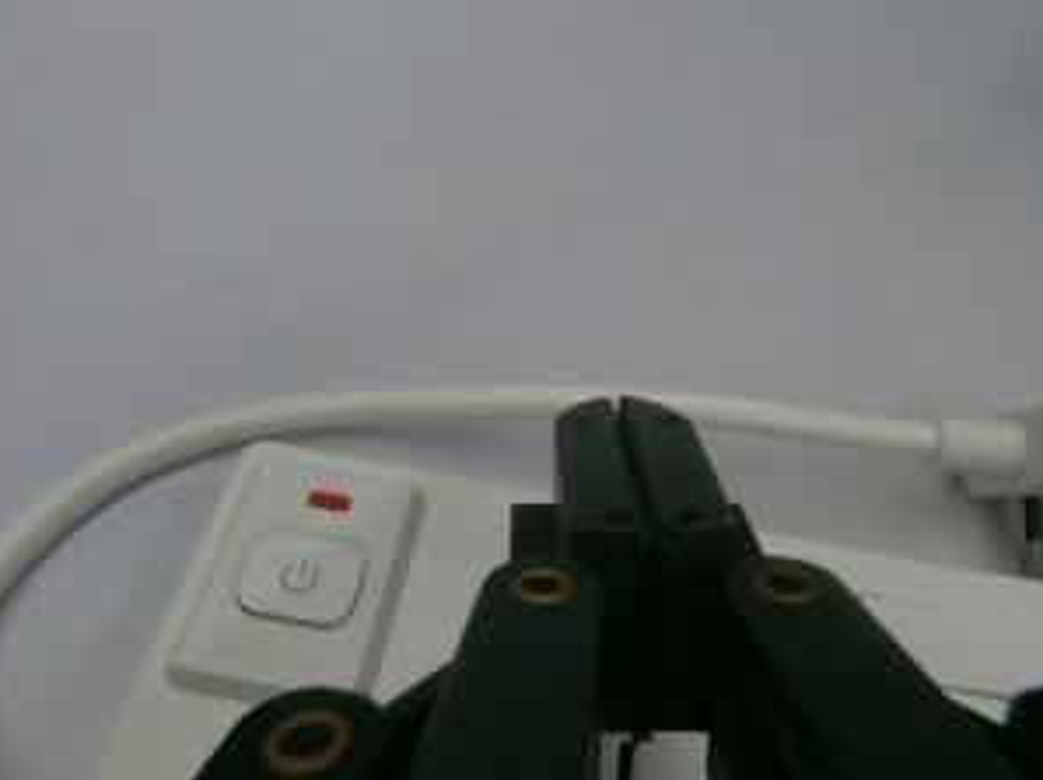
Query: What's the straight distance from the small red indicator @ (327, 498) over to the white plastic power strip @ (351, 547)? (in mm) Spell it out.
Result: ten millimetres
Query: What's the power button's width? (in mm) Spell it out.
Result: eighteen millimetres
